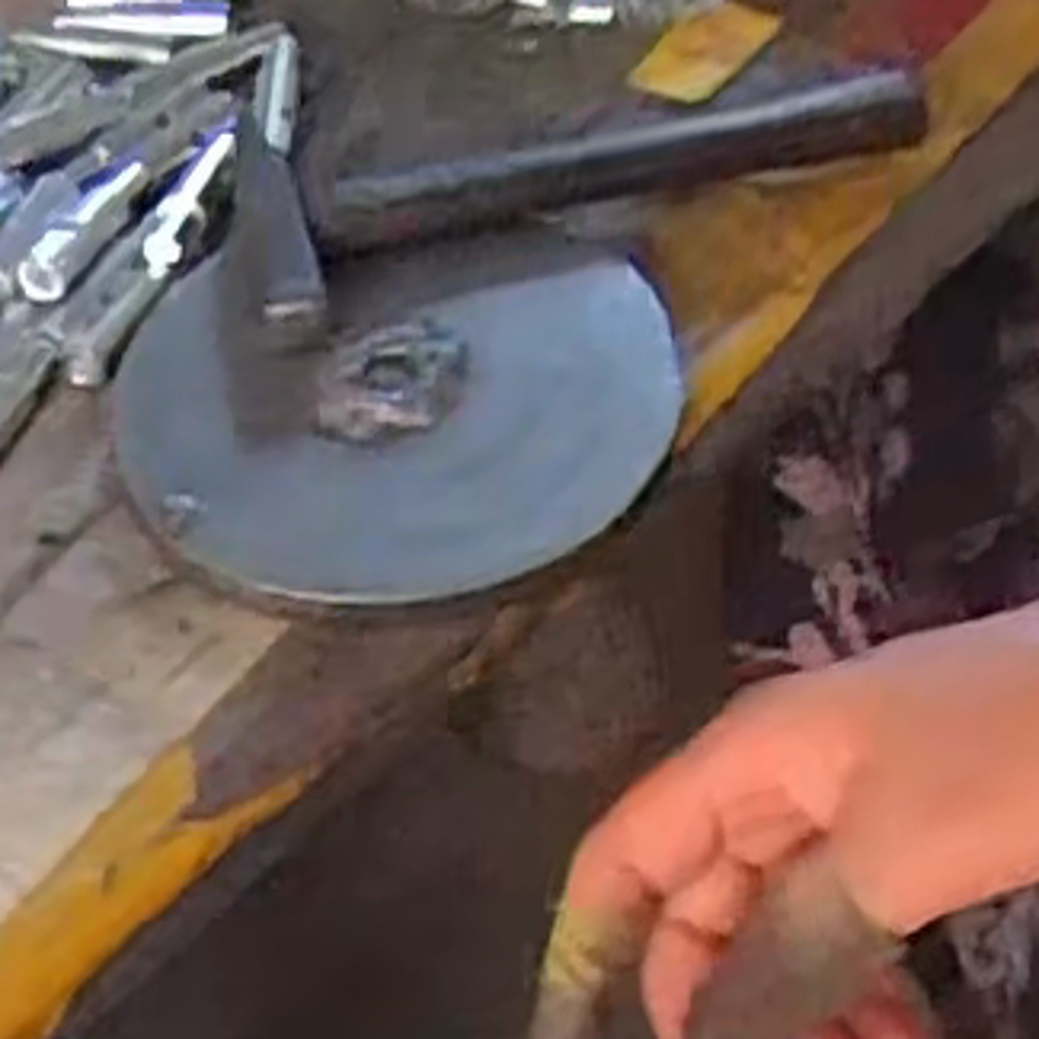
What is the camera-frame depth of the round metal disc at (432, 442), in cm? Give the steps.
Edges: (109, 438), (685, 408)
Physical size across the line of sight: about 13.1 cm
Size in the image = sqrt((685 - 109)^2 + (438 - 408)^2) = 577 px
Focal length: about 1930 px
Depth = focal length * physical size / size in the image = 1930 * 13.1 / 577 = 43.8 cm
